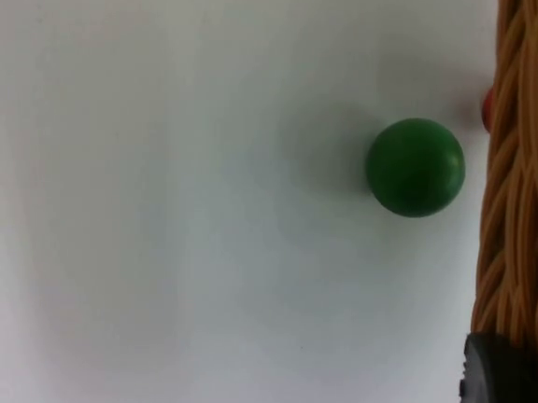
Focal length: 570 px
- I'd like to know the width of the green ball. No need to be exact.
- 45 mm.
